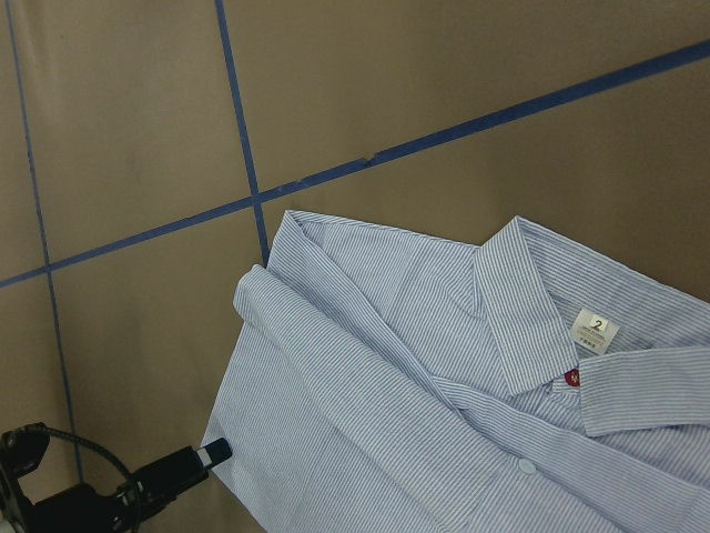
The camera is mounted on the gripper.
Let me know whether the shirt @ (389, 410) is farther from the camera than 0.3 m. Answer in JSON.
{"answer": true}
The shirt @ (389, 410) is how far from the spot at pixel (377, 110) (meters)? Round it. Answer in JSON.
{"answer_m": 0.25}
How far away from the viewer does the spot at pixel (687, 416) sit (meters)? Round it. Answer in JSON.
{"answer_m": 0.32}
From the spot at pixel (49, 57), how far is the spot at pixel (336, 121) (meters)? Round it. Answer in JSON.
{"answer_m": 0.47}
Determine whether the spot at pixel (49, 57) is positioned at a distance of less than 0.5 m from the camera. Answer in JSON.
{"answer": false}
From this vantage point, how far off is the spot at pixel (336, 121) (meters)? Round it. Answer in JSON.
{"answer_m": 0.44}
